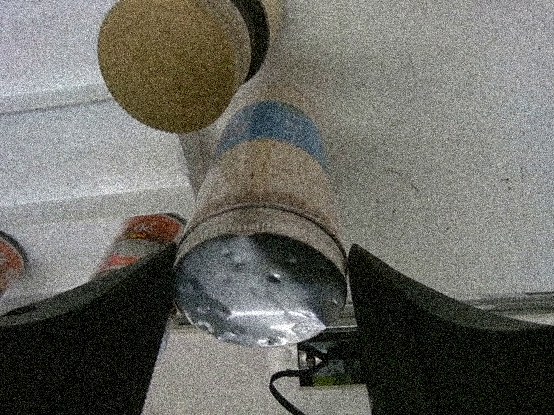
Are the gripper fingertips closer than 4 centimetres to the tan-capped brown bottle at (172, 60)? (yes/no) no
